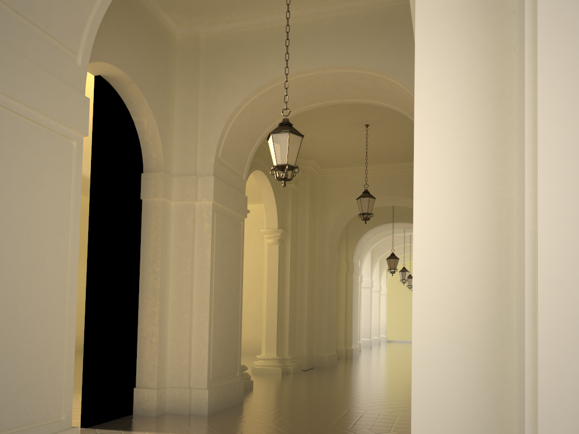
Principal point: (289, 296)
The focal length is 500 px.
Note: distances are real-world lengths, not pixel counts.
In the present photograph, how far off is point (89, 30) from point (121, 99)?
2505 mm

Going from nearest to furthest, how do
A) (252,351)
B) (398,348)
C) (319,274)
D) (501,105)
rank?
(501,105) → (319,274) → (252,351) → (398,348)

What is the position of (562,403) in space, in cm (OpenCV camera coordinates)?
(125, 50, 227)

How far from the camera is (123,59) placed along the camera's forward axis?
282 inches

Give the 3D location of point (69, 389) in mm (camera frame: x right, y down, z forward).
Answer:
(-2322, 982, 5220)

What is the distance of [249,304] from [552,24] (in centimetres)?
2002

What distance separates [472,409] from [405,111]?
7059 millimetres

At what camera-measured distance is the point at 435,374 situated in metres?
2.83

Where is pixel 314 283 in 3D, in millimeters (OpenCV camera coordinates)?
(813, -415, 16366)

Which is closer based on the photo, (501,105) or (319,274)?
(501,105)

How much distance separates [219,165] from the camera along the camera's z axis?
858 cm

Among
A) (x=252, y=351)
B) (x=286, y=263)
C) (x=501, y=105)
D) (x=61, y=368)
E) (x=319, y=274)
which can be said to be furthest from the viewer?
(x=252, y=351)

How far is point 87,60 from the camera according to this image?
5400mm

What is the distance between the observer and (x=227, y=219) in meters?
8.93

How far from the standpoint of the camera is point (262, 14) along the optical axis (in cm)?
810

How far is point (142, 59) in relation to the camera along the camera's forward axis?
7.61 meters

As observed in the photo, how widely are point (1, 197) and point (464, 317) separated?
13.2 feet

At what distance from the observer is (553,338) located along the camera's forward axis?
7.54ft

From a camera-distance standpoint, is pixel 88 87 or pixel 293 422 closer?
pixel 293 422

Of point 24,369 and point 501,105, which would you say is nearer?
point 501,105

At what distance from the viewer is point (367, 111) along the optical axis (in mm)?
11780

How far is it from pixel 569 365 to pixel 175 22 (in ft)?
27.7

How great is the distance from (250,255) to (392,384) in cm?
1130
